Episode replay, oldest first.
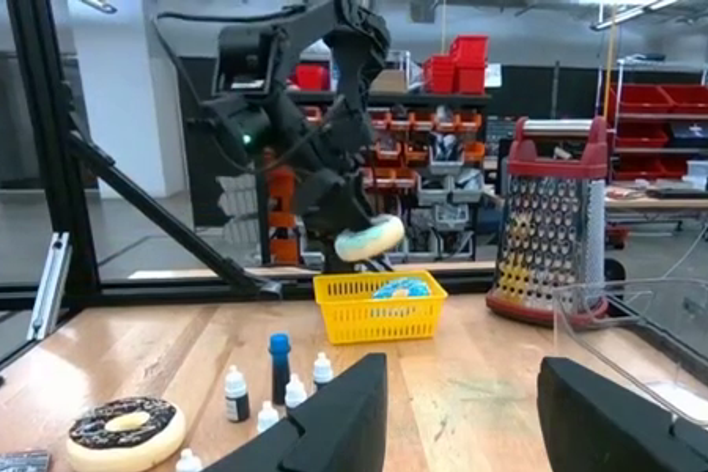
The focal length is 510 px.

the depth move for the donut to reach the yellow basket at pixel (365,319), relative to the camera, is farther
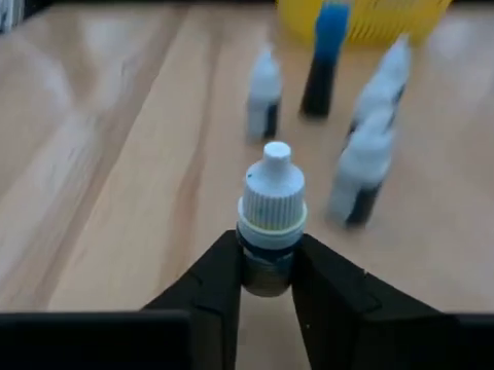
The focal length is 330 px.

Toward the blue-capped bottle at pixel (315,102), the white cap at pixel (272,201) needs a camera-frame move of 4.2 centimetres right, 5.6 centimetres up and 12.5 centimetres forward.
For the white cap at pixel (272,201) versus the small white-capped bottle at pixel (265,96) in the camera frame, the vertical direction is down.
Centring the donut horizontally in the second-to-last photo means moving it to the right.
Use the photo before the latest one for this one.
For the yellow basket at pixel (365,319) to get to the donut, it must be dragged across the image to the left.
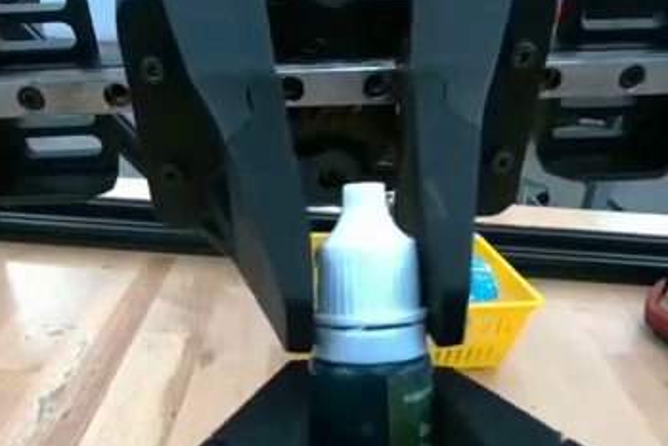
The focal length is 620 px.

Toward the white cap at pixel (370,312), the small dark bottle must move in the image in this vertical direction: up.
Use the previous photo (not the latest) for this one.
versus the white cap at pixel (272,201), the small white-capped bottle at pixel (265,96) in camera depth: farther
